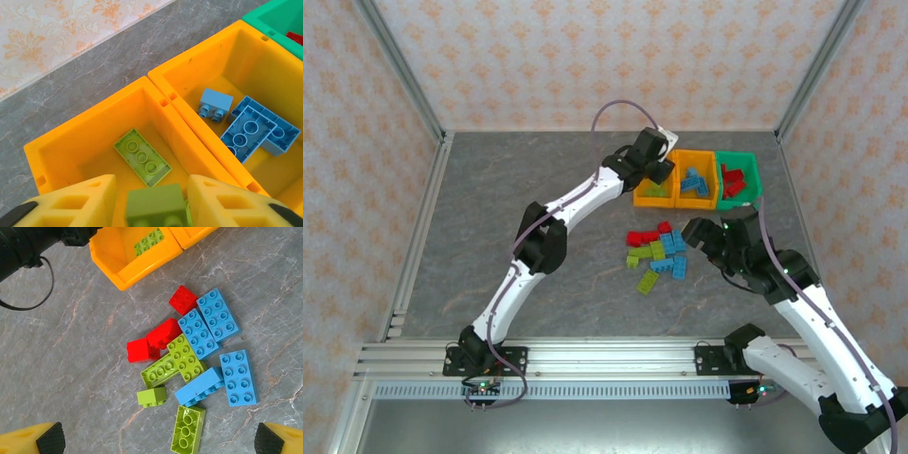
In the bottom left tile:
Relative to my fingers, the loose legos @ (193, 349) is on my right.
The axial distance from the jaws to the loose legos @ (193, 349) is 20.1cm.
